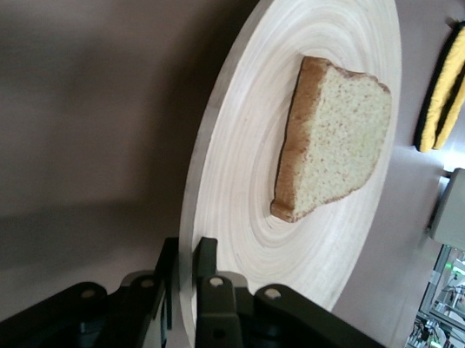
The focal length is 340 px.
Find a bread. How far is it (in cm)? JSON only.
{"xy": [333, 141], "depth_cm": 25.0}
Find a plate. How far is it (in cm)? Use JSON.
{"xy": [338, 28], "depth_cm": 23.0}
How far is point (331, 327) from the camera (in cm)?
9.4
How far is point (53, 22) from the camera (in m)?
0.13
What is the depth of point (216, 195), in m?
0.19
